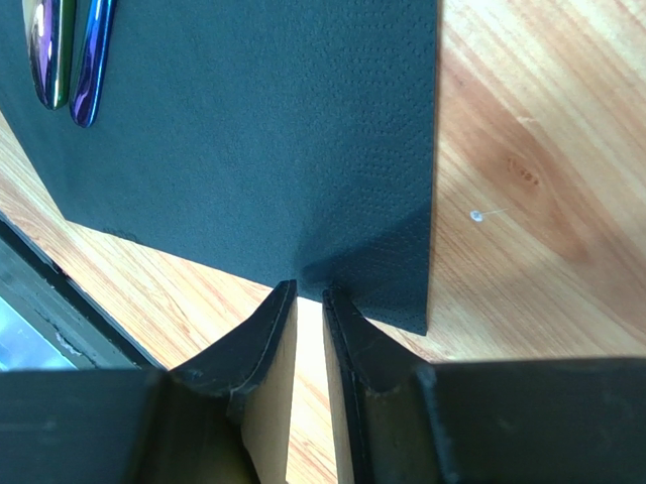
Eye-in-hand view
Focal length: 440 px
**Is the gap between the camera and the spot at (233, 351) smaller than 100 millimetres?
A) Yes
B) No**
A

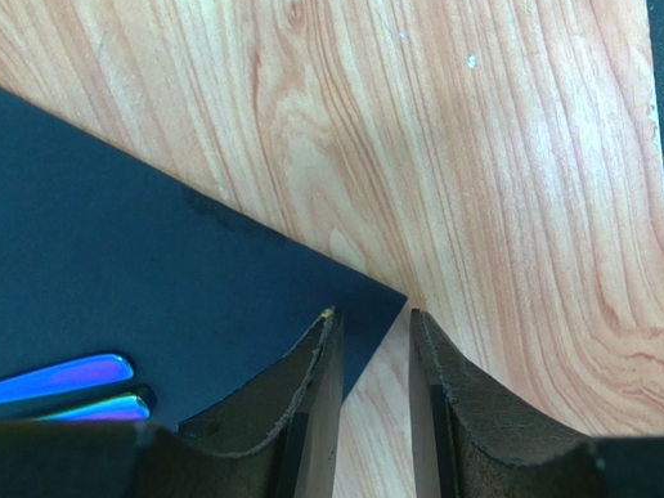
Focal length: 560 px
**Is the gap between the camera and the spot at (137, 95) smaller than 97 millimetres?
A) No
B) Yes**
A

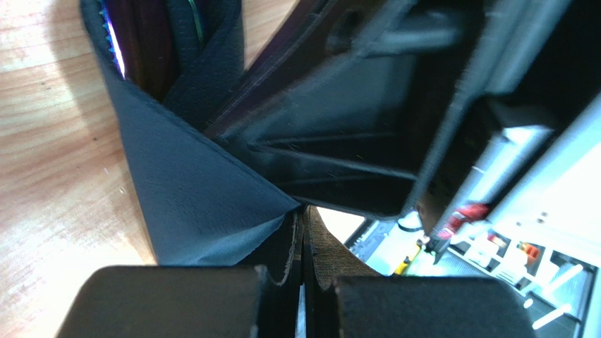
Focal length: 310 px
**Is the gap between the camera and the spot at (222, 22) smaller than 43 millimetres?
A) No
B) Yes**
A

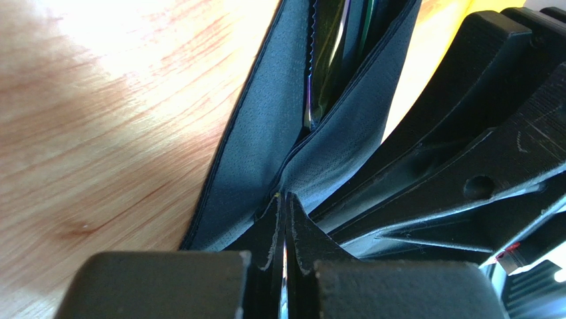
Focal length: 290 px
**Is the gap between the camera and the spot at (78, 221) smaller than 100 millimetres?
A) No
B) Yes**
B

